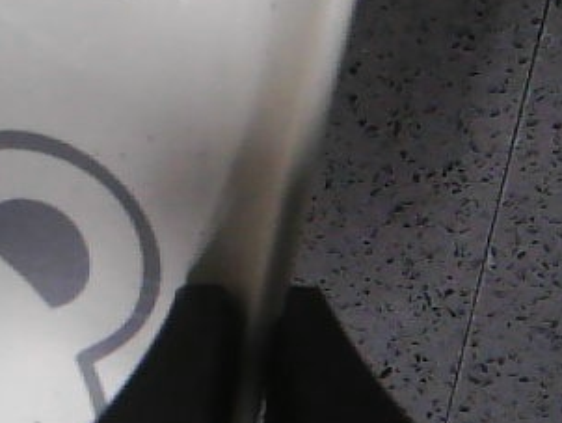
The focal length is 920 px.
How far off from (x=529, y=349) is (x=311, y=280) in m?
0.06

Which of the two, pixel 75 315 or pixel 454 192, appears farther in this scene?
pixel 454 192

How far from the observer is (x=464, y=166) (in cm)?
25.4

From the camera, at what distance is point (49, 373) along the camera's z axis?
0.468 feet

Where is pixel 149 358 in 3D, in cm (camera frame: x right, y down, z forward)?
(-1.3, 1.5, 9.6)

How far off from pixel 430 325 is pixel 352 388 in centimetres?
17.0

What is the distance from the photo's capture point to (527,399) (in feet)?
0.85

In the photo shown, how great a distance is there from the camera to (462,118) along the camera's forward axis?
0.829ft

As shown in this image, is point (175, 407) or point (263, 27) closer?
point (175, 407)

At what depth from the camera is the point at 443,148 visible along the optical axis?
10.00 inches

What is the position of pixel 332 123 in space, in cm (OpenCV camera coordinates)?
(1.4, -2.4, 25.6)

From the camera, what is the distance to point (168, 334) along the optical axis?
101mm

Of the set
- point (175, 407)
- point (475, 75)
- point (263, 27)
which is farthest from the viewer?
point (475, 75)

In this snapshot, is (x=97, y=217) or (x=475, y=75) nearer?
(x=97, y=217)

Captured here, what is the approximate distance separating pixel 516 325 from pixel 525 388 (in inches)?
0.67

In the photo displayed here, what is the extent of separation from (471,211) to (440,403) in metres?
0.05

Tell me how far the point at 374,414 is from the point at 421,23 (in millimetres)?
180

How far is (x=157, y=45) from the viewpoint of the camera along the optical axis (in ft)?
0.41

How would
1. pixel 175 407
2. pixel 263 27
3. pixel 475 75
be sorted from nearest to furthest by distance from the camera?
pixel 175 407 < pixel 263 27 < pixel 475 75

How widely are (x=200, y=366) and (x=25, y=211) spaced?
0.174 ft

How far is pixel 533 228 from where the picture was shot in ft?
0.83

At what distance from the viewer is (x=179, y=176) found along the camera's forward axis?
0.13 m

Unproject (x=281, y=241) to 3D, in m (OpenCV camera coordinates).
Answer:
(0.000, 0.004, 0.122)
